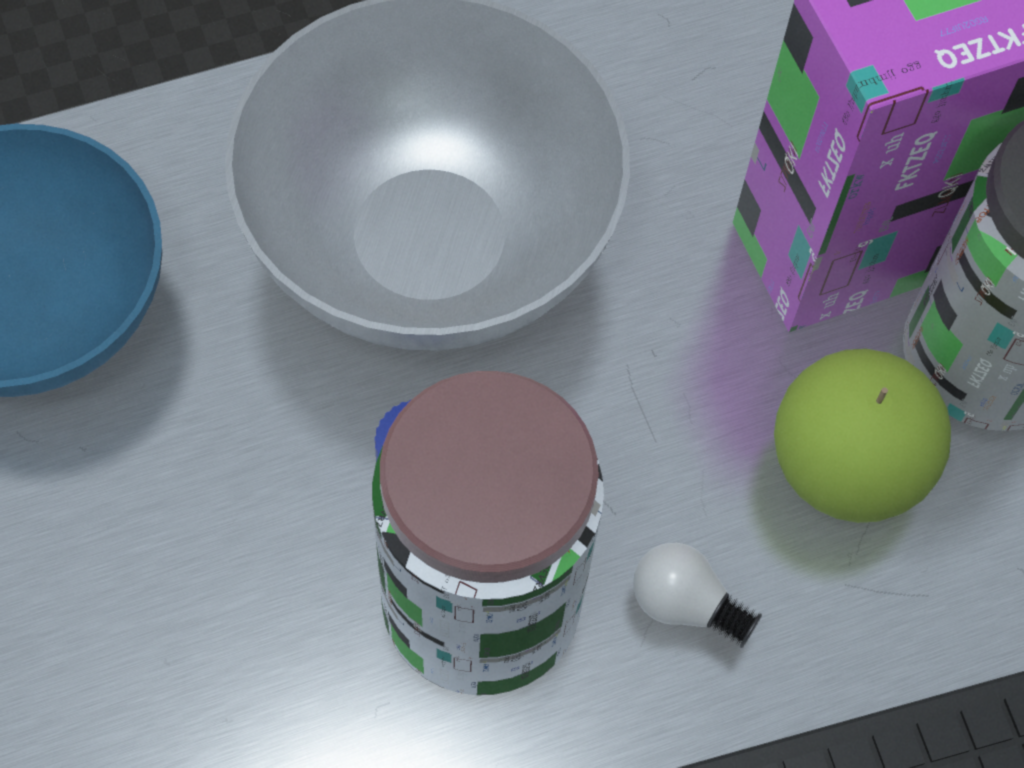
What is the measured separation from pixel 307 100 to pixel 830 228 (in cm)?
24.5

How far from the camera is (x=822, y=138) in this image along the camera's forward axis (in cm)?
71.5

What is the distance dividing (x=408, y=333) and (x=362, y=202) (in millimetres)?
123

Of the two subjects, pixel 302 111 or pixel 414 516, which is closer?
pixel 414 516

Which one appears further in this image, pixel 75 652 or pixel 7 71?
pixel 7 71

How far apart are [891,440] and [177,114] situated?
14.50 inches

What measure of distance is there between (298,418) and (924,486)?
0.267 m

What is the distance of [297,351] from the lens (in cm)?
81.0

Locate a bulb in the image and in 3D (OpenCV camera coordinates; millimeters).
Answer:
(689,592), at (71, 84, 735)

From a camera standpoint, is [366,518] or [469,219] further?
[469,219]

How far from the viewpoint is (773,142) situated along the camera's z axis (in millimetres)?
765

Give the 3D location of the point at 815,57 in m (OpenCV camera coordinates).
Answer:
(0.116, -0.124, 0.696)

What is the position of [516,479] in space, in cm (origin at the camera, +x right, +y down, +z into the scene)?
(0.2, 3.3, 63.0)

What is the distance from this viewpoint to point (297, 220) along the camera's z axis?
0.819m

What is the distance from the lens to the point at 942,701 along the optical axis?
0.736 metres

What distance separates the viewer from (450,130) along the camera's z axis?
85.0 centimetres

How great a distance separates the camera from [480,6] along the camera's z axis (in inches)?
31.98

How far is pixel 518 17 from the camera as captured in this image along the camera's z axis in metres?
0.809
